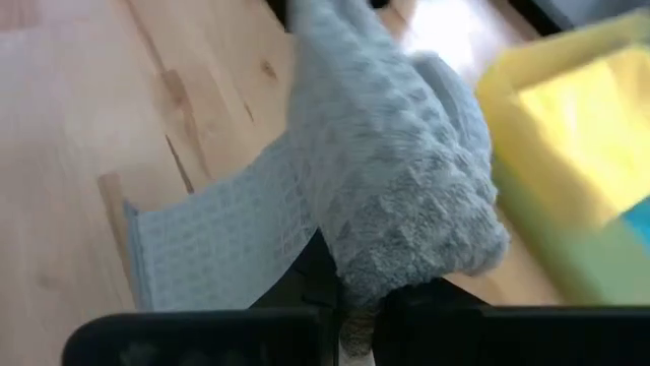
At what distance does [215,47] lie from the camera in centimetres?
25.0

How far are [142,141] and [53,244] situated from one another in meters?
0.073

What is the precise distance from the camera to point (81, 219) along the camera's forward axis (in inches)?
7.07

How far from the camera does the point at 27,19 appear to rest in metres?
0.230

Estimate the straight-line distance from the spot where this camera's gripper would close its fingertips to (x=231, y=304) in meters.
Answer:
0.093

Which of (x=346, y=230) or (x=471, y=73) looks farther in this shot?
(x=471, y=73)

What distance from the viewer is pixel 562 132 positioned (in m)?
0.209

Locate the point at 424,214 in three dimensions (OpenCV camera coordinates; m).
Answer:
(0.022, 0.007, 0.072)

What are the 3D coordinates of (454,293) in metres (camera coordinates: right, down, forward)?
(0.025, 0.021, 0.064)

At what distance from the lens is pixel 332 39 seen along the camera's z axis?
9.5cm

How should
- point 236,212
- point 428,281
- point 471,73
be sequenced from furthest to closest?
1. point 471,73
2. point 236,212
3. point 428,281

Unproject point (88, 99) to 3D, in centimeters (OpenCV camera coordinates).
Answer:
(-15.3, -5.5, 21.2)

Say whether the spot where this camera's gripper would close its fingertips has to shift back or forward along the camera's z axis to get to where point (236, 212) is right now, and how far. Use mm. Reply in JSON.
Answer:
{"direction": "forward", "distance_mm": 72}

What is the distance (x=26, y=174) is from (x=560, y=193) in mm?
310

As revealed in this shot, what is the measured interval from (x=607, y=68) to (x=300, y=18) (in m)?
0.262

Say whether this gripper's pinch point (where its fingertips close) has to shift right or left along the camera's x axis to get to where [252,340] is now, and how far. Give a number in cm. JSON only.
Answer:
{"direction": "left", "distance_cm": 1.8}

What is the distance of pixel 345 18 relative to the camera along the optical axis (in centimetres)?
10.0

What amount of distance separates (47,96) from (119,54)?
0.174ft

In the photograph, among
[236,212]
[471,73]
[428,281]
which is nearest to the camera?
[428,281]

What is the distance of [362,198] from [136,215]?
0.159 meters

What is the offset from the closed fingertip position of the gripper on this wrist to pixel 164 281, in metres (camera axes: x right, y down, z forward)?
(-0.095, 0.033, 0.063)

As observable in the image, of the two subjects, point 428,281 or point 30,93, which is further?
point 30,93

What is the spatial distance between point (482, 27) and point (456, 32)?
34 mm

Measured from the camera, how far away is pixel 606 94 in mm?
234

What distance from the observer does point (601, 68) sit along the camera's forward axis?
243 mm

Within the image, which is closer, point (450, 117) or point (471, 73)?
point (450, 117)

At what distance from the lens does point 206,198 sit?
0.619ft
